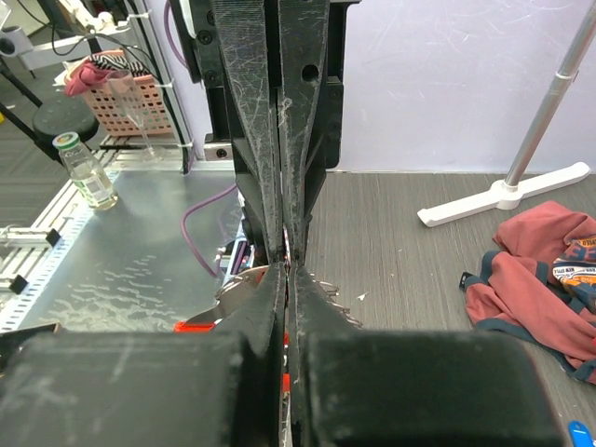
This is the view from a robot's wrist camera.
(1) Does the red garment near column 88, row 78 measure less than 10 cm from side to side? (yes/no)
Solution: Yes
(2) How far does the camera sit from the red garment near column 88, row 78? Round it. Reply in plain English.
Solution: The camera sees the red garment near column 88, row 78 at a depth of 33 in.
